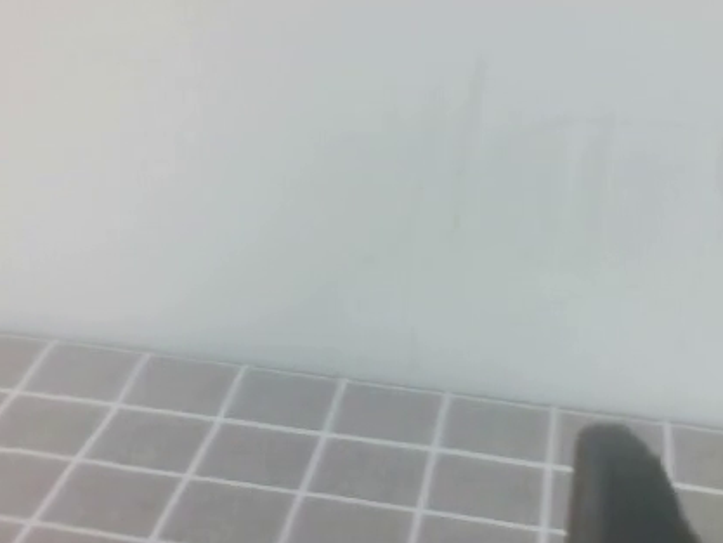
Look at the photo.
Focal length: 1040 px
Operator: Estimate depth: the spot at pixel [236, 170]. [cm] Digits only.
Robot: 47.2
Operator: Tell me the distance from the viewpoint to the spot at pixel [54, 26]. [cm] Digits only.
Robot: 45.5
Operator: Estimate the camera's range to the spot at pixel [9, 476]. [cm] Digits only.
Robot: 44.1
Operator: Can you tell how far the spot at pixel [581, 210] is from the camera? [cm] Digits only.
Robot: 44.7
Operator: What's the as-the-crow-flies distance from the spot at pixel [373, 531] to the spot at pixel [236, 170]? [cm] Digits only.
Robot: 17.2
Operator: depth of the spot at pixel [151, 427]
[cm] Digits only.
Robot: 47.2
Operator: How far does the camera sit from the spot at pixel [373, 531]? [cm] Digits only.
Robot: 40.9
